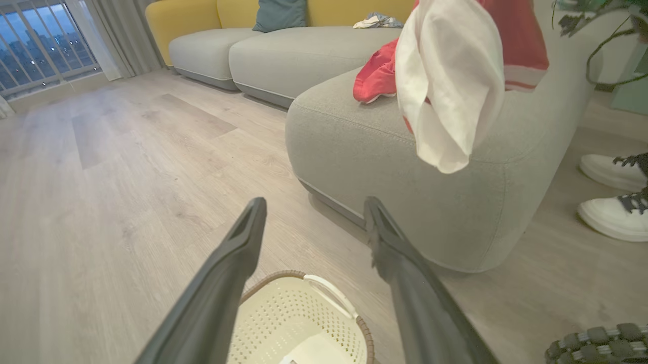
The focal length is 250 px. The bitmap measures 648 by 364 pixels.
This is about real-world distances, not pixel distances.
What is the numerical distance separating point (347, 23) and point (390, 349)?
164.8 centimetres

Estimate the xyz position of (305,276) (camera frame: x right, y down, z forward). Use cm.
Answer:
(-3.1, 18.5, 44.9)

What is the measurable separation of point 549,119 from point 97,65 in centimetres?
401.7

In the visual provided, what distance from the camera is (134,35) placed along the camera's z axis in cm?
278.1

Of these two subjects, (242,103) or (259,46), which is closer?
(259,46)

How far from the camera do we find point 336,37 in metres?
1.171

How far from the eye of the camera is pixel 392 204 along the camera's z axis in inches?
19.12

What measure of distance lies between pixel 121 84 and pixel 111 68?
1.557 ft

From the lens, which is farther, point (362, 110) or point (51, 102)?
point (51, 102)

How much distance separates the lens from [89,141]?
146.6 centimetres

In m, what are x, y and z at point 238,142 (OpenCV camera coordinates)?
(-0.412, -0.157, 1.225)

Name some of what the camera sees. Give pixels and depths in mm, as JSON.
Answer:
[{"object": "basket", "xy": [304, 323], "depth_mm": 506}]

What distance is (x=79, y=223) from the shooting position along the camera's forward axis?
0.864 metres

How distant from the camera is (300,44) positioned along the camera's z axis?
3.880 feet

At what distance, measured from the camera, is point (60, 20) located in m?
2.438

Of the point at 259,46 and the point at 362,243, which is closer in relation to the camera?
the point at 362,243

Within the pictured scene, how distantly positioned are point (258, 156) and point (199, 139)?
1.398 ft

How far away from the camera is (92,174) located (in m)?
1.134
